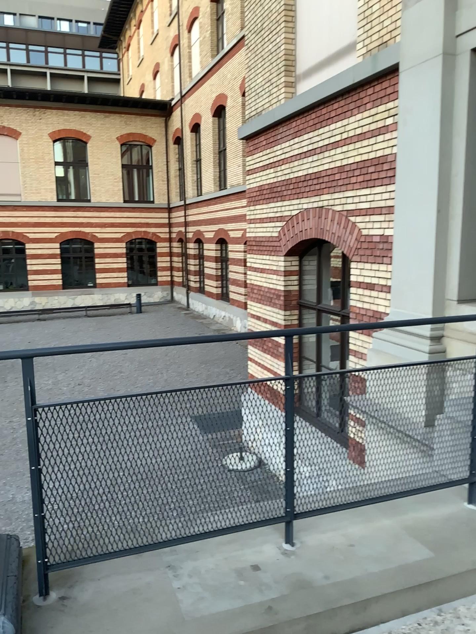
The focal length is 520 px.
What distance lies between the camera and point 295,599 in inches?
81.3

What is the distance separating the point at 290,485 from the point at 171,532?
566 mm

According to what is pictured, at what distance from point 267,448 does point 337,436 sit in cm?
36

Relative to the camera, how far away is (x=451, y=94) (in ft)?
13.7

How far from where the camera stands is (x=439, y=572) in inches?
88.5

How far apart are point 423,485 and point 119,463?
5.25 ft

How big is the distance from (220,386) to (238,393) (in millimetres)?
90

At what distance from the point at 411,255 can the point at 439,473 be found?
2.33m

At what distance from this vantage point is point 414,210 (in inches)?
178

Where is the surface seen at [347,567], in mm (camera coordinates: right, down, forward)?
(474, 1108, 2258)

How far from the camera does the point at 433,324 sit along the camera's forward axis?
4.37 m

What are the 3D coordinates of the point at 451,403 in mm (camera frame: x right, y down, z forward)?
(1088, 476, 2664)

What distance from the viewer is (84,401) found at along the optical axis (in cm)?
204

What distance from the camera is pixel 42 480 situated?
2041 millimetres

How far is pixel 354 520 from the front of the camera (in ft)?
8.61

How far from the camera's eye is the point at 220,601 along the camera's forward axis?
6.75 ft

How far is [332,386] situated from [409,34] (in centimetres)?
354

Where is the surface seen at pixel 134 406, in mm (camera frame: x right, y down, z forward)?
(-415, 388, 2113)
